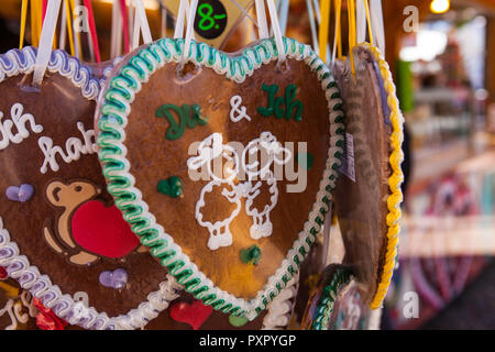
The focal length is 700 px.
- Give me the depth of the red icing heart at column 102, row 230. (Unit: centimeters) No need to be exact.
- 50 centimeters.
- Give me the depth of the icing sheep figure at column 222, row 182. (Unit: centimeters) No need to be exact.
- 49 centimeters.
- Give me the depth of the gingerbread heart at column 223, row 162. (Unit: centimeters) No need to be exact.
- 49 centimeters.
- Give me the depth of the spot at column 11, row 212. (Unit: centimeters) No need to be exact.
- 48 centimeters.
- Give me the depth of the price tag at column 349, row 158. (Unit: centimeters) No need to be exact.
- 54 centimeters.
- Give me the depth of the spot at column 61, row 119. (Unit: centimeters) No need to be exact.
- 48 centimeters.
